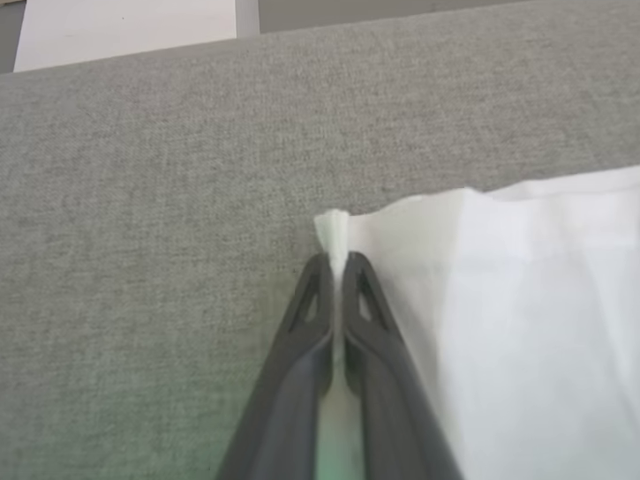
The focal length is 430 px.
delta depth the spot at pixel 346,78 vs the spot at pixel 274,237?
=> 2 centimeters
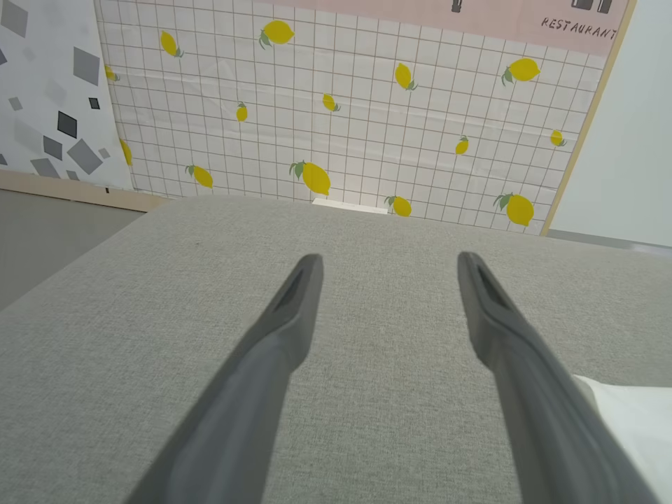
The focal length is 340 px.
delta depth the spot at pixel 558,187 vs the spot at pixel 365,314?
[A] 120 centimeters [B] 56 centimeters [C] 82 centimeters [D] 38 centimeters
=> B
